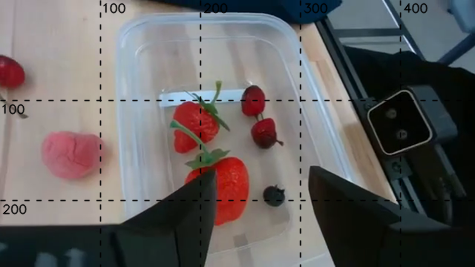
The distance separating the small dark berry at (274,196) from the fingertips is three inches.
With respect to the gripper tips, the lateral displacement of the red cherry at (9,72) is six inches left.
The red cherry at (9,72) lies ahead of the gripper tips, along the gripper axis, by three inches.
